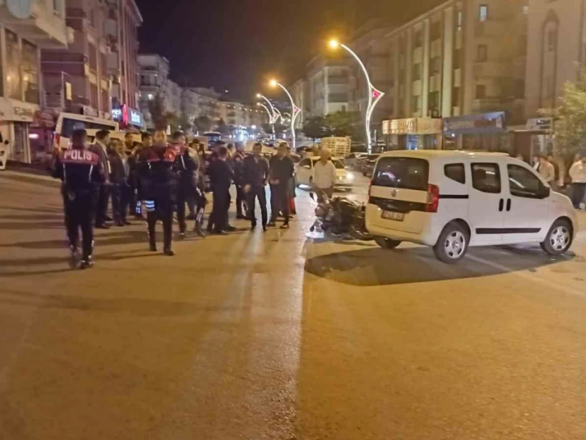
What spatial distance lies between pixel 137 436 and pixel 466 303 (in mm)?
4816

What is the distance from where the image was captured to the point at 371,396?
5.13 m

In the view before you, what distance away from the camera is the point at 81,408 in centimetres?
488

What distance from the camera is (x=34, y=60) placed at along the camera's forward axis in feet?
124

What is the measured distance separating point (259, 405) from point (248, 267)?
17.6ft

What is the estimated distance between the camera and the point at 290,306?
7.86 metres

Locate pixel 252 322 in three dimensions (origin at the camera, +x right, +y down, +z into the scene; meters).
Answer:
(-0.43, 1.07, 7.16)

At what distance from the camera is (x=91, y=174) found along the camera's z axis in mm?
9540

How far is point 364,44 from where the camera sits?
78009mm

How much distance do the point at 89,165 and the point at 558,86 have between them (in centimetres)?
3246

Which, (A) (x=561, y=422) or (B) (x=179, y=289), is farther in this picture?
(B) (x=179, y=289)

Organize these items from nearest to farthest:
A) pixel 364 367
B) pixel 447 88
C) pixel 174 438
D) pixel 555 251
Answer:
pixel 174 438, pixel 364 367, pixel 555 251, pixel 447 88

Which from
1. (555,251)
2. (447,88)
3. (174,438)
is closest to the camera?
(174,438)

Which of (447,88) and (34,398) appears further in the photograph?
(447,88)

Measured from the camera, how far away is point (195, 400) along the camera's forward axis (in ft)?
16.5

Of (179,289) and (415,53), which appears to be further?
(415,53)

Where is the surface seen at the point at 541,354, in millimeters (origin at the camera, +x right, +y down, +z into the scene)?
(2280, 1234, 6145)

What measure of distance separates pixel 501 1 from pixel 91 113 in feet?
98.8

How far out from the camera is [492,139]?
45.3m

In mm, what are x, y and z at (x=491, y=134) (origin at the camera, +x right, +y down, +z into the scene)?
(13327, -5767, 45108)

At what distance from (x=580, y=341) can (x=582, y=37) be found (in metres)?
31.5

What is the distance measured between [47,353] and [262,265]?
4699 millimetres

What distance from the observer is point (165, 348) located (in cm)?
624
